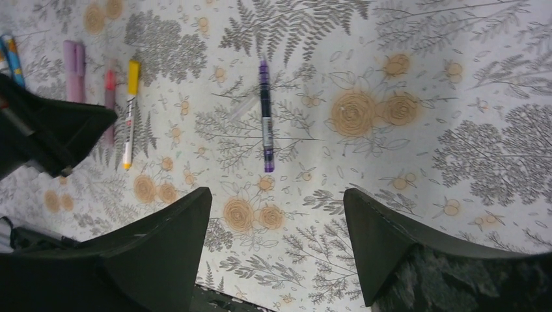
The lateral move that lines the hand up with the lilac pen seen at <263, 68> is 15 mm to the left.
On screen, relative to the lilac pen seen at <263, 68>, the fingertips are lower.
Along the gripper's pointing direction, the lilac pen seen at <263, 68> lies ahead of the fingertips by 172 mm.
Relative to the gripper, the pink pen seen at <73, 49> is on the left.
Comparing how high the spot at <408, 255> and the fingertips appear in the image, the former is lower.
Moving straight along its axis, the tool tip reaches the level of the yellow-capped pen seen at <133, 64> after 233 mm.
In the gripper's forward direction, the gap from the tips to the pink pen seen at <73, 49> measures 272 mm.
